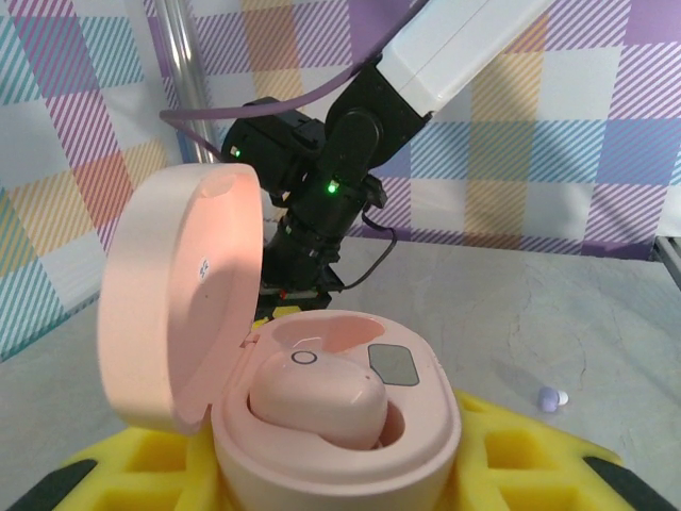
Taking depth into account, what's the distance between the spot at pixel 565,180 and the spot at pixel 531,375? ~14 inches
how far away is the spot at pixel 211,124 from the spot at pixel 522,61 ~20 inches
Find which of the spot at pixel 565,180 and the spot at pixel 19,82 lies farther from the camera. the spot at pixel 565,180
Estimate how far from the lens the spot at pixel 422,26 is. ~10 inches
The spot at pixel 522,61: how much farther than the spot at pixel 437,398? ~19 inches
Depth reading at the spot at pixel 211,124? ~30 inches
Judging from the image, how far is the spot at pixel 19,82 from the spot at pixel 437,398? ~24 inches
